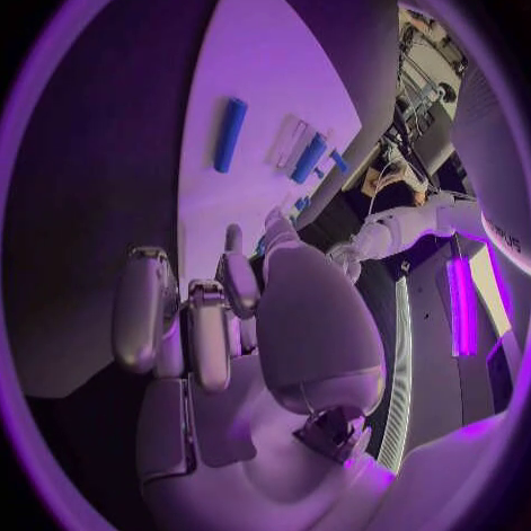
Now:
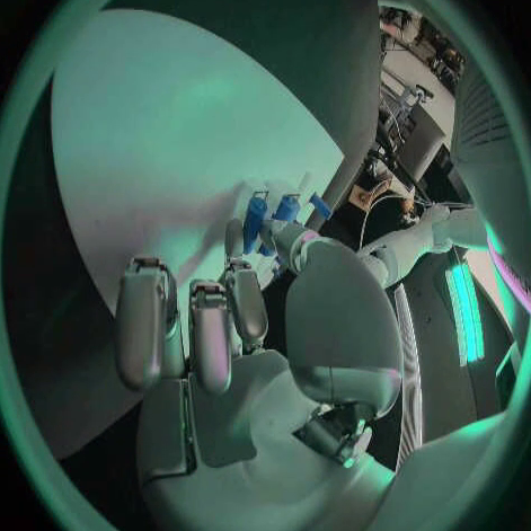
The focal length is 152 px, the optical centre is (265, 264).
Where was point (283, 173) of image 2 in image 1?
[315, 119]
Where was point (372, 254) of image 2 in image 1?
[379, 221]
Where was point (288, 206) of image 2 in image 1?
[318, 141]
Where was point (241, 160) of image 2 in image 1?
[292, 97]
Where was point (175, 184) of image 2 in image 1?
[254, 93]
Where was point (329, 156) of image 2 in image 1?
[349, 121]
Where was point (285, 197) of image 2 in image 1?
[316, 135]
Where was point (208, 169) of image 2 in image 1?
[273, 93]
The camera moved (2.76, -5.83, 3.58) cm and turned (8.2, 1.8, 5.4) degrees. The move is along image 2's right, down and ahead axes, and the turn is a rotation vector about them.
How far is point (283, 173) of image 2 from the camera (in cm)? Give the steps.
Match in image 1: (315, 119)
Lens distortion: too large to triangulate
Depth ≈ 14.5 cm
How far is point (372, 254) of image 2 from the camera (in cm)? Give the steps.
Match in image 1: (379, 221)
Lens distortion: too large to triangulate
Depth ≈ 37.1 cm
